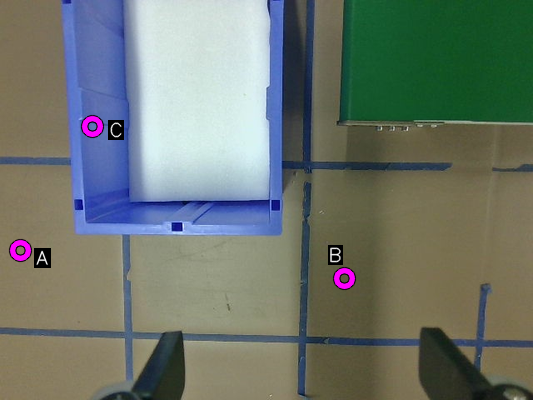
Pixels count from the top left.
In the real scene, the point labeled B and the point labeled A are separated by 0.442 metres, point to point.
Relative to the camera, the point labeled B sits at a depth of 0.513 metres.
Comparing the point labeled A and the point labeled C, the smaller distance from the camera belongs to the point labeled C.
